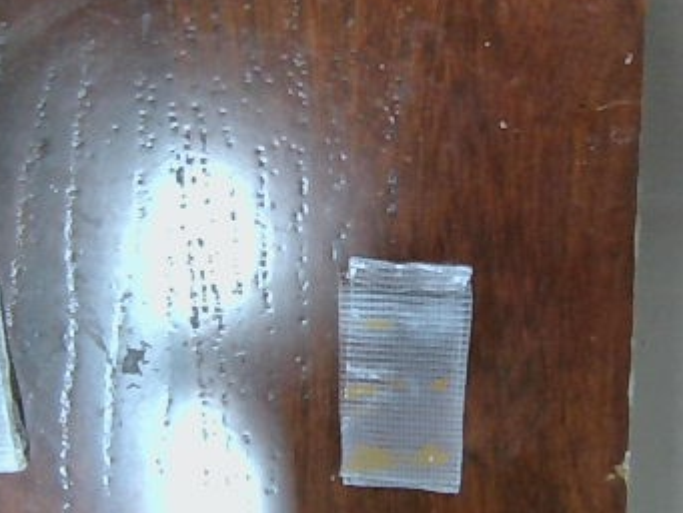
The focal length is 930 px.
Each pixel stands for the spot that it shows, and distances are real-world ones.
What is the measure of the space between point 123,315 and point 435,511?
0.311 feet

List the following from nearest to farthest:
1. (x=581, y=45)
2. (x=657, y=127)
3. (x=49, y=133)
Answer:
(x=581, y=45) < (x=49, y=133) < (x=657, y=127)

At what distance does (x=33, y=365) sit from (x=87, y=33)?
0.085 metres

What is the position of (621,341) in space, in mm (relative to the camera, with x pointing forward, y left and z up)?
(225, -70, -21)

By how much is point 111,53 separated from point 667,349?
0.304m

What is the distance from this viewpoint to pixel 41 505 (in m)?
0.253

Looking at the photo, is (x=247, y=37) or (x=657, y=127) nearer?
(x=247, y=37)

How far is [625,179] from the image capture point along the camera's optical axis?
218mm

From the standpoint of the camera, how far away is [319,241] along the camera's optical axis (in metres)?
0.231

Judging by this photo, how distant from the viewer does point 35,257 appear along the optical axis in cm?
24.0

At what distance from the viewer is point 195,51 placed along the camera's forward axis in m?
0.226

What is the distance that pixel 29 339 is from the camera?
24.4 cm

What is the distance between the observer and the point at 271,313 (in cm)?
23.5

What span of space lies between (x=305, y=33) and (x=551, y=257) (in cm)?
8.0

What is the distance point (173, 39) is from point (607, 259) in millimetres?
117

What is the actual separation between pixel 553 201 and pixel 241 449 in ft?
0.336

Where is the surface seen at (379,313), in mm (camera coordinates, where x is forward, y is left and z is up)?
(232, -10, -14)

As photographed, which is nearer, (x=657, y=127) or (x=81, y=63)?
(x=81, y=63)

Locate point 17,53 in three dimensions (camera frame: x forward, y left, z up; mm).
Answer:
(231, 77, 49)

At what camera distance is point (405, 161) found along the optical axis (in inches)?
8.83

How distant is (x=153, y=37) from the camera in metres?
0.226

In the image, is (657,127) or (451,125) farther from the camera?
(657,127)

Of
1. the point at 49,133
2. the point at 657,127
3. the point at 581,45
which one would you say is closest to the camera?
the point at 581,45
